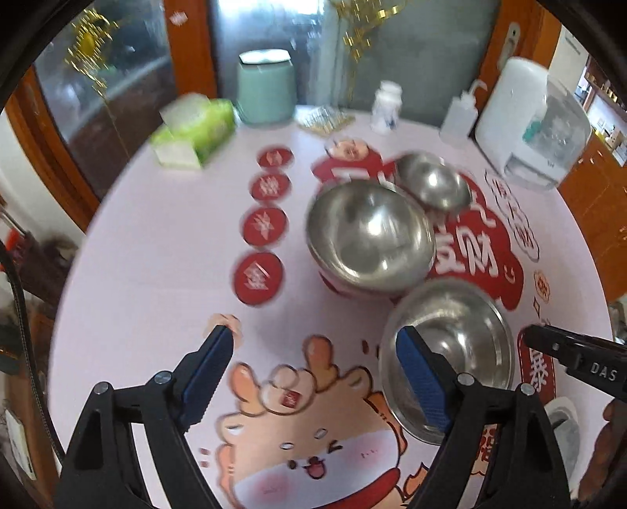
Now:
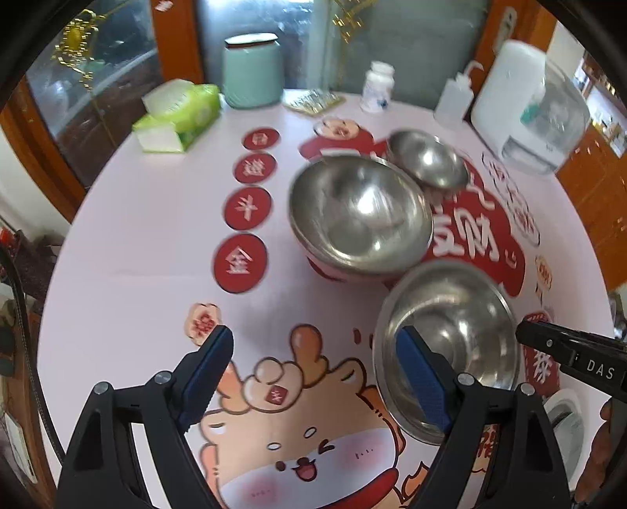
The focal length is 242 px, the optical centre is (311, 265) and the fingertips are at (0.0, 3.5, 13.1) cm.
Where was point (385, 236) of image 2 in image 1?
[392, 256]
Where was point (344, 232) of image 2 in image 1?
[354, 252]
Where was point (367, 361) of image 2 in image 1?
[374, 369]
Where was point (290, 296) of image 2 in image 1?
[305, 309]
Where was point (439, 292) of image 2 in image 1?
[440, 307]
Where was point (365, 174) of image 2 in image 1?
[374, 200]
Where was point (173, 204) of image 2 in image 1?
[192, 219]
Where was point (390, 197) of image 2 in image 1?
[397, 221]
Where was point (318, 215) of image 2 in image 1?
[332, 237]
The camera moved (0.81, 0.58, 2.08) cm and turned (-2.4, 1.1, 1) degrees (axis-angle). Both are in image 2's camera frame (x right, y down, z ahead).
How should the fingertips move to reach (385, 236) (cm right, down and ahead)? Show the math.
In image 1: (392, 256)
Lens distortion: small
With the camera's turn undone = (392, 256) rotated by (2.4, -1.1, -1) degrees = (387, 245)
Disparity in y = 245 − 236 = 9 px, too small to triangulate
Depth ≈ 20.8 cm
Right of the camera ≈ 6.6 cm
Down from the camera ≈ -2.6 cm
Offset = (right, down, depth) − fingertips = (6.6, -2.6, 20.8) − (0.0, 3.5, 13.1) = (6.6, -6.1, 7.7) cm
Between the fingers? no
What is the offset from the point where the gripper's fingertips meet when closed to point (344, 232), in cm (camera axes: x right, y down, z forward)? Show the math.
In image 1: (354, 252)
Lens distortion: small
With the camera's turn undone = (354, 252) rotated by (2.4, -1.1, -1) degrees = (349, 241)
Disparity in y = 241 − 232 = 9 px, too small to triangulate
Depth ≈ 20.6 cm
Right of the camera = (x − centre x) × depth ÷ focal length = (344 − 311) × 20.6 ÷ 242 = 2.8 cm
Down from the camera = (y − centre y) × depth ÷ focal length = (232 − 265) × 20.6 ÷ 242 = -2.8 cm
Offset = (right, down, depth) − fingertips = (2.8, -2.8, 20.6) − (0.0, 3.5, 13.1) = (2.8, -6.3, 7.5) cm
Between the fingers? no
